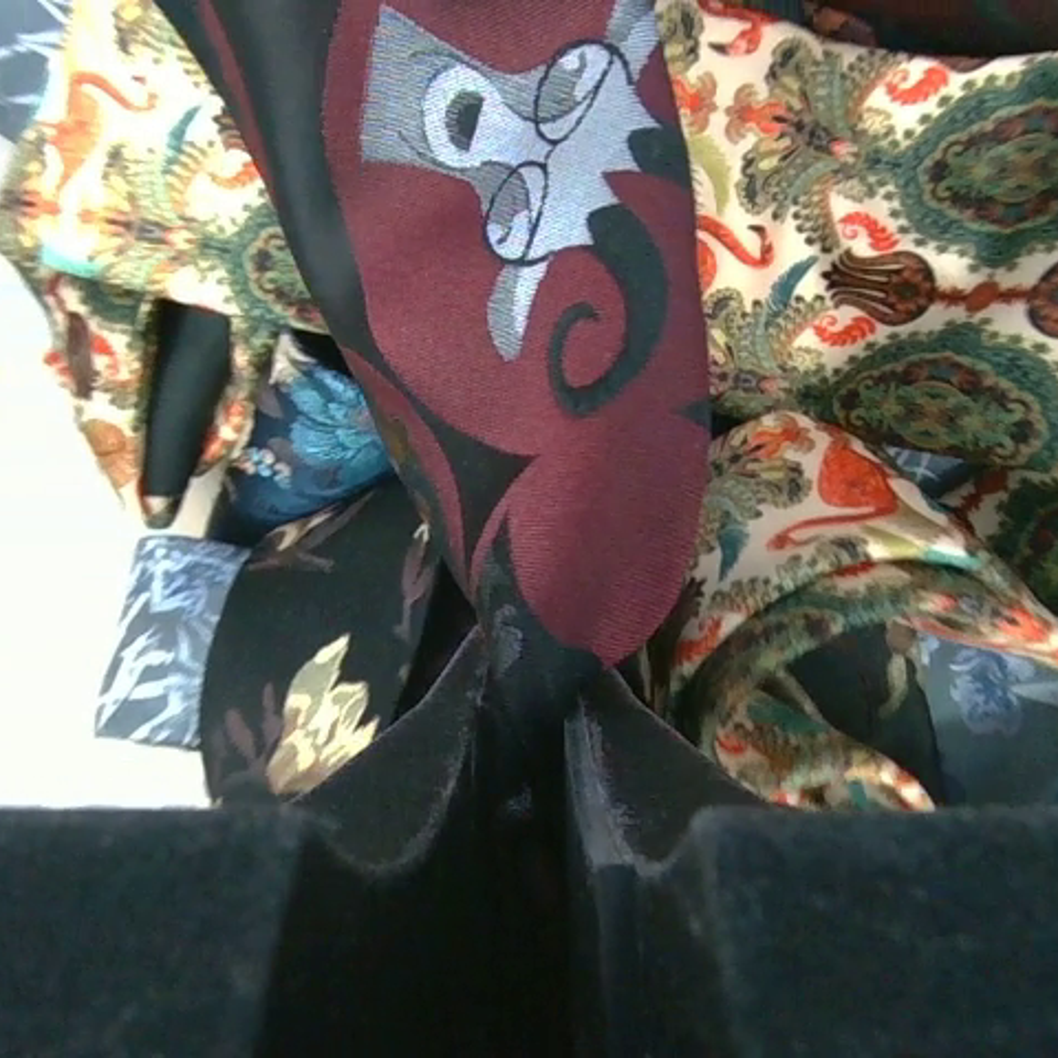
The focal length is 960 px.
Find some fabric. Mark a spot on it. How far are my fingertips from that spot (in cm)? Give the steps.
Where the fingertips would meet: at (529, 643), depth ≈ 15.0 cm
Fabric: at (168, 616), depth ≈ 18.2 cm
Ahead = object depth − fingertip depth = 18.2 − 15.0 = 3.2 cm
Right of the fingertips ≈ -6.9 cm
Down from the fingertips ≈ -0.2 cm
Straight-line distance = √(ahead² + right² + down²) = √(3.2² + (-6.9)² + (-0.2)²) = 7.6 cm
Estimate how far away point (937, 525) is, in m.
0.142
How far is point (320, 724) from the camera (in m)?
0.163
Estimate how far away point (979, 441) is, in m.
0.142
